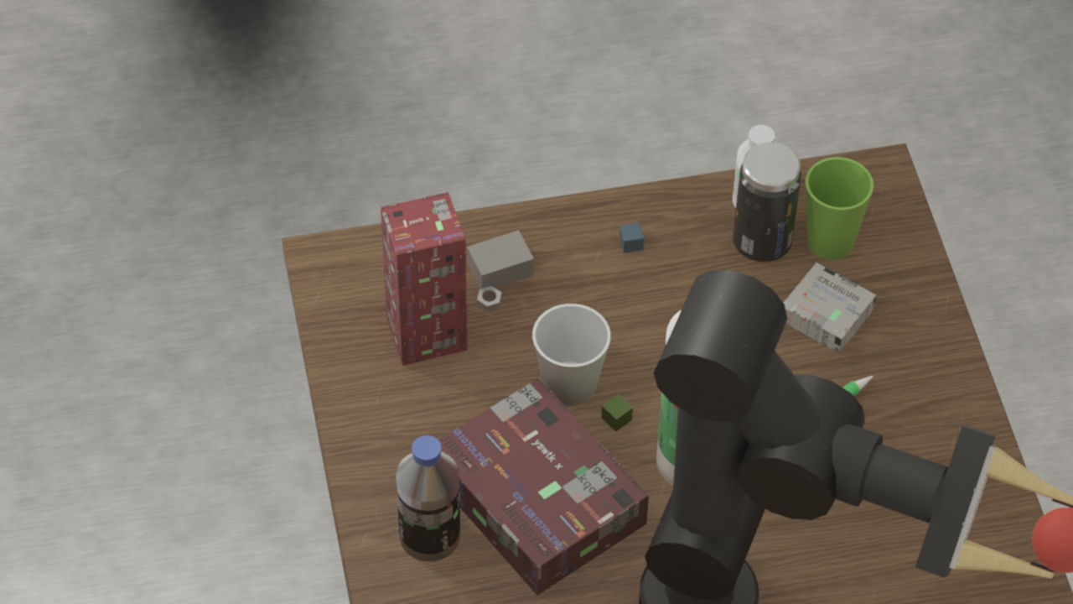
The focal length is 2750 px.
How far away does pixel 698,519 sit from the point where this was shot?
Maybe 2.74 meters.
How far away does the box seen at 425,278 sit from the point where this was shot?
Maybe 3.01 meters.
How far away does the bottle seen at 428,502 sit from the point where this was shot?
Maybe 2.88 meters.
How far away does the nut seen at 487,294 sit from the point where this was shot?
Maybe 3.18 meters.
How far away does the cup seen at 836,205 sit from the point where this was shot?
Maybe 3.23 meters.
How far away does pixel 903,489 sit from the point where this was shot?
Maybe 2.62 meters.
